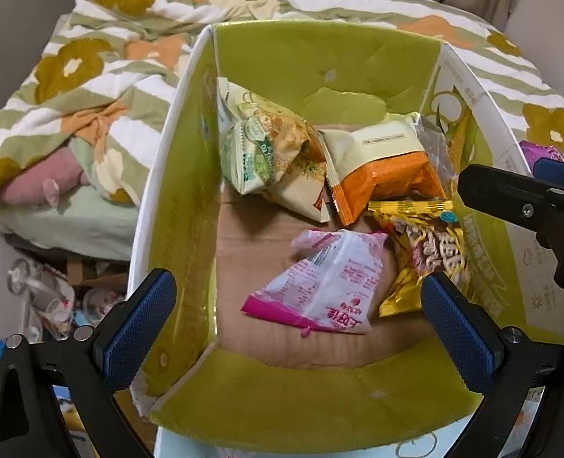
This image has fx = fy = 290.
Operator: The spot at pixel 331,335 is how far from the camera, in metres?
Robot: 0.224m
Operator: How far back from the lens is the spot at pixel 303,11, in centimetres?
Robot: 74.4cm
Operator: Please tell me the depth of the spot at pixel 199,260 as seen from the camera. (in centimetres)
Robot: 20.9cm
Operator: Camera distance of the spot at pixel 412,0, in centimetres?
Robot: 76.2cm
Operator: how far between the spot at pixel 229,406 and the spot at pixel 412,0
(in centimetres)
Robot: 124.3cm
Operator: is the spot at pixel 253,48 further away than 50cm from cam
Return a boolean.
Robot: false
